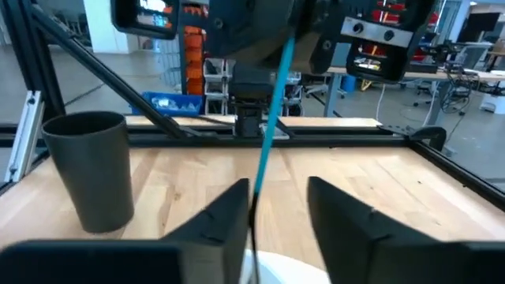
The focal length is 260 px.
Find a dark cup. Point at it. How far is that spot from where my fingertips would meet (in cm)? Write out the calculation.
Where the fingertips would meet: pixel (277, 187), depth ~ 10.9 cm
Dark cup: pixel (95, 165), depth ~ 25.5 cm
Forward = object depth - fingertip depth = 25.5 - 10.9 = 14.6 cm
Right of the fingertips ~ -16.9 cm
Down from the fingertips ~ 0.3 cm
Distance = sqrt(forward**2 + right**2 + down**2) = sqrt(14.6**2 + (-16.9)**2 + 0.3**2) = 22.3 cm
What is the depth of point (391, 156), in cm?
51.7
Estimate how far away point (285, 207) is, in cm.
35.9
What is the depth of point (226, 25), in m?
0.136
